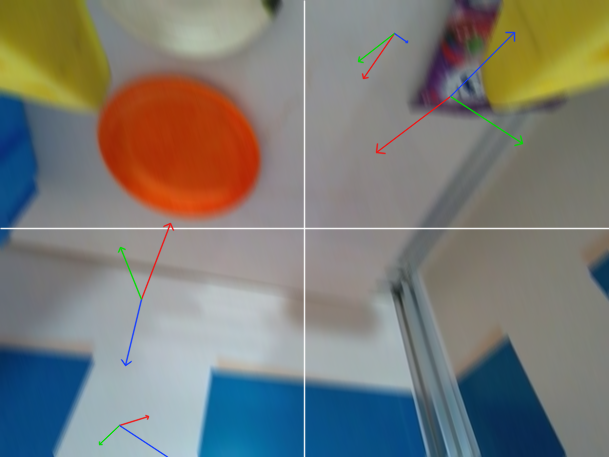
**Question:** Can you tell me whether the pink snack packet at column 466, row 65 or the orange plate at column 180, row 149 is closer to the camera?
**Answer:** the pink snack packet

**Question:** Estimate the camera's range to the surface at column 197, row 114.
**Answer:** 34.4 cm

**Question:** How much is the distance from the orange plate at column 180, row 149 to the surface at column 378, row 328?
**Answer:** 35.7 cm

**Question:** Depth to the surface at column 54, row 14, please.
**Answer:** 7.4 cm

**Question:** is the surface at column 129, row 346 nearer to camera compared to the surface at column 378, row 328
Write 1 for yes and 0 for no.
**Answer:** 1

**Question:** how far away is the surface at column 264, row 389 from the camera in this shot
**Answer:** 42.2 cm

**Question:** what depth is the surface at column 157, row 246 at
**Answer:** 46.3 cm

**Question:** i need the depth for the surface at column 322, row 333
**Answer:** 49.8 cm

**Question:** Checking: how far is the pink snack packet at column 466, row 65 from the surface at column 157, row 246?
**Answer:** 38.3 cm

